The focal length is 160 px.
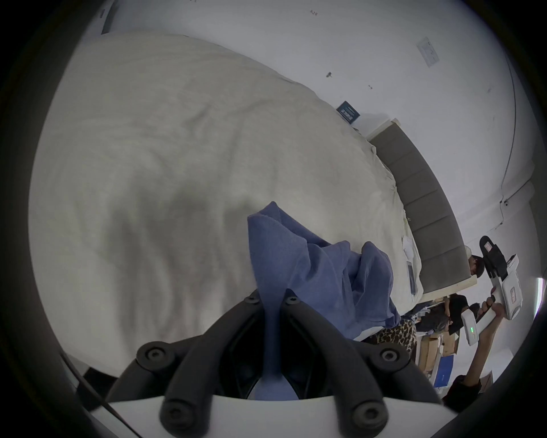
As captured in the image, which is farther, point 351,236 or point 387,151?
point 387,151

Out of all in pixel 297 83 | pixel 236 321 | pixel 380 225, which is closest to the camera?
pixel 236 321

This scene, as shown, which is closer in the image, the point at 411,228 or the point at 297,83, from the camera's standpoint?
the point at 411,228

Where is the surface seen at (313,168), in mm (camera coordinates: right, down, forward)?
(89, -114, 343)

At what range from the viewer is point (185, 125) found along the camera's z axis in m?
0.190

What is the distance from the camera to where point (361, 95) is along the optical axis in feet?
2.630

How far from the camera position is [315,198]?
11.97 inches

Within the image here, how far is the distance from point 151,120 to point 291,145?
0.894 feet

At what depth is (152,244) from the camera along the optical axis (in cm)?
12.5

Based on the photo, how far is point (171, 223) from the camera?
0.143 meters

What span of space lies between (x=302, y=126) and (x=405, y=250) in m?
0.677

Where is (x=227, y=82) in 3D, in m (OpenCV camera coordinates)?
(-0.116, -0.343, 0.297)

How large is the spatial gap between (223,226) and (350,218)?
303 millimetres

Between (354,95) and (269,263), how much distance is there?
127.2cm

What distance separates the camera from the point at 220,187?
19.3cm

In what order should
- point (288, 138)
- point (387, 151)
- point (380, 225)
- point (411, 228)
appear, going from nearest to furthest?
point (288, 138)
point (380, 225)
point (411, 228)
point (387, 151)

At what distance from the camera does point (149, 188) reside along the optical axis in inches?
5.45

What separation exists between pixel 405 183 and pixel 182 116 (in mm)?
1080

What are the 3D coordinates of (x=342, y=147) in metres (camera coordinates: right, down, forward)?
(0.261, -0.273, 0.537)

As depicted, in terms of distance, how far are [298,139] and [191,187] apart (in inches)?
11.34

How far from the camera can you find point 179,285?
12.7 centimetres

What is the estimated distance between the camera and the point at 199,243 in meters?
0.154

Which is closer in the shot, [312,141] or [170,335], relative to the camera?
[170,335]
